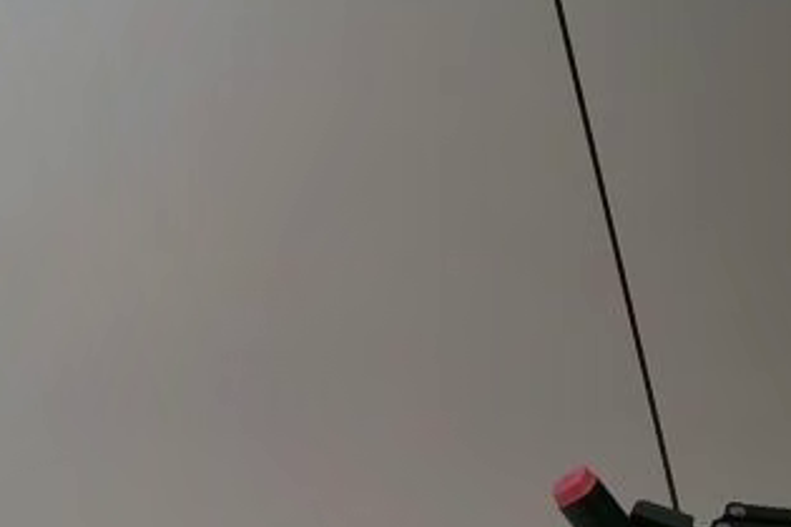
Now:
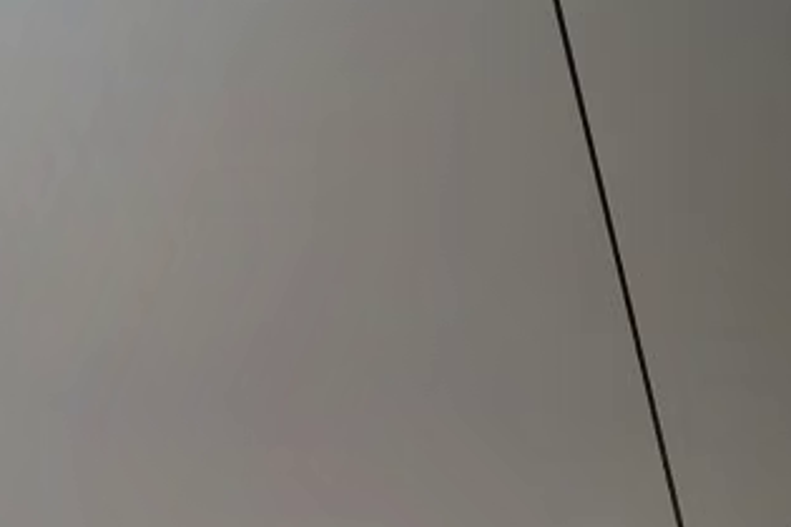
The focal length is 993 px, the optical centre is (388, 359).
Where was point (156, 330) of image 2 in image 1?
[157, 325]
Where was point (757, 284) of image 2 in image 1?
[759, 281]
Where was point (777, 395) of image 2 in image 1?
[779, 391]
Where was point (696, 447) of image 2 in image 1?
[699, 444]
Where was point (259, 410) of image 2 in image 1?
[261, 406]
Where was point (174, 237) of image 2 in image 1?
[175, 232]
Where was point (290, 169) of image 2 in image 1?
[290, 164]
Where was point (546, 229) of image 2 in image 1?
[547, 225]
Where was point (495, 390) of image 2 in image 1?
[497, 386]
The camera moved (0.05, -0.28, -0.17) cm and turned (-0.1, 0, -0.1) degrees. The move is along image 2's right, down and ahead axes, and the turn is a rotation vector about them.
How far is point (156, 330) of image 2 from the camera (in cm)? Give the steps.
Same point in image 1: (157, 325)
Lens distortion: small
With the camera's turn undone = (157, 325) rotated by (0.1, 0, 0.1) degrees = (157, 323)
Shift in y = 323 - 330 = -7 px, too small to triangulate
Estimated depth: about 45.2 cm
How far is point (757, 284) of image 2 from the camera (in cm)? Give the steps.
Same point in image 1: (759, 281)
Lens distortion: small
With the camera's turn undone = (759, 281) rotated by (0.1, 0, 0.1) degrees = (759, 280)
Shift in y = 280 - 284 = -4 px, too small to triangulate
Estimated depth: about 61.6 cm
